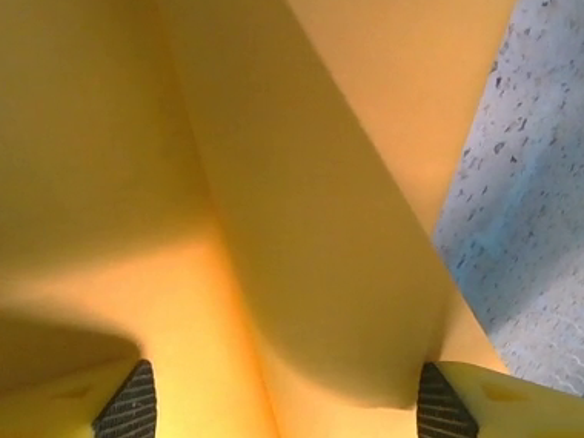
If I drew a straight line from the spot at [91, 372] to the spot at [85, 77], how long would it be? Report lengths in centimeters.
It comes to 4.2 centimeters.
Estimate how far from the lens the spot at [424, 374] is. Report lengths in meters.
It's 0.098 meters away.
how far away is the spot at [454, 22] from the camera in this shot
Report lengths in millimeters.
About 103 millimeters from the camera.
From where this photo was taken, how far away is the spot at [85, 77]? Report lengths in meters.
Roughly 0.063 meters.
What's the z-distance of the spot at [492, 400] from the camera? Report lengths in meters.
Roughly 0.077 meters from the viewpoint.
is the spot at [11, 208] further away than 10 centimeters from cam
No
